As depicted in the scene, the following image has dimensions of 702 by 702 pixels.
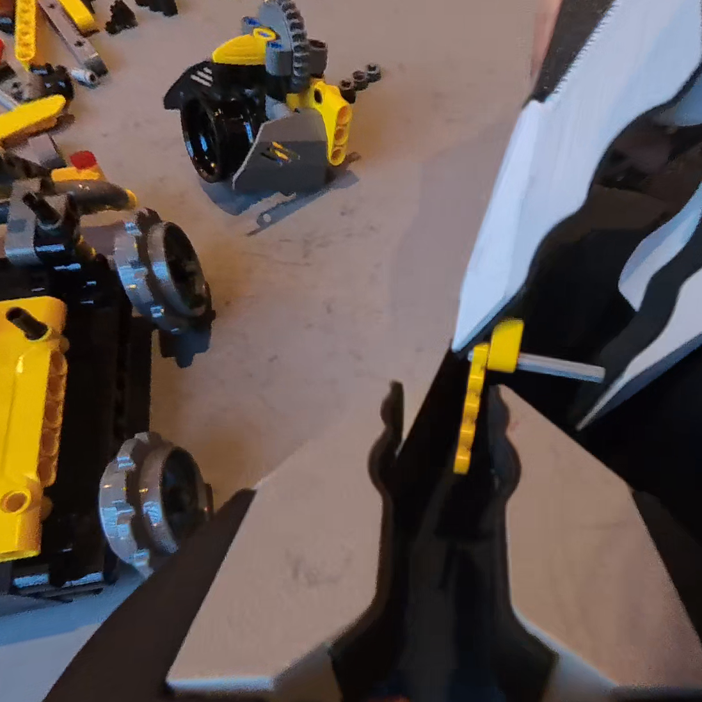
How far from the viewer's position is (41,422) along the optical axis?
0.485ft

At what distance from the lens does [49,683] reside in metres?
0.15

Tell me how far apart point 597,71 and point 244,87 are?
0.14 metres

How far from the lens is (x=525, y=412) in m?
0.11

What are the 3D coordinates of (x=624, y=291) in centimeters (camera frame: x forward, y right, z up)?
(17.2, 9.7, 2.0)

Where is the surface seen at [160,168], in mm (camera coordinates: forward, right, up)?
(252, -74, 72)

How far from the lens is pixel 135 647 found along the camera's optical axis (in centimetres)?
6.8

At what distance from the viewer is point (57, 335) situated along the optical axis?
165 mm

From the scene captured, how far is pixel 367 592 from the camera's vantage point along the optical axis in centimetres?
7.1

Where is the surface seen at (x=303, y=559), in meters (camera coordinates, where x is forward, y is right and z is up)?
(0.079, -0.007, -0.033)

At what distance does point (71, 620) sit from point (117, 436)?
0.06 meters

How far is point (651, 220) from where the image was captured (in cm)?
20.8

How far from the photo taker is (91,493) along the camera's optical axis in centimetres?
15.5

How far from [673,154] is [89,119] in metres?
0.24

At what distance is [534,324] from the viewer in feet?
0.64
